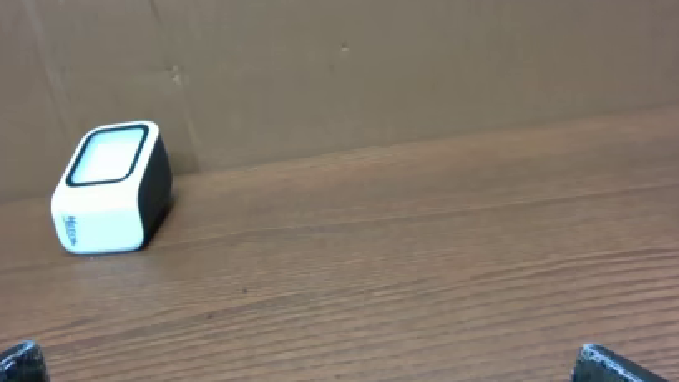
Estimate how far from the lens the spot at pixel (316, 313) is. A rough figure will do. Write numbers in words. thirty-nine centimetres
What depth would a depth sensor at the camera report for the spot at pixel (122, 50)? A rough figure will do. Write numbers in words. fifty-eight centimetres
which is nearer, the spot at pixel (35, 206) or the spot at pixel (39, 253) the spot at pixel (39, 253)
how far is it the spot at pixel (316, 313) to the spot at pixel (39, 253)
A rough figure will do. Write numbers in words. thirty-two centimetres
